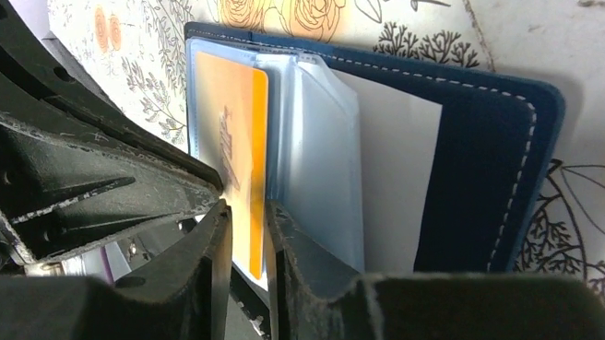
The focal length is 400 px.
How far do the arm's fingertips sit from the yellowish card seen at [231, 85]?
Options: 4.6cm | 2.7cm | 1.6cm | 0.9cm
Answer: 4.6cm
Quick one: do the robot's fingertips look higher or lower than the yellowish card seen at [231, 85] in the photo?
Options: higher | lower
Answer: lower
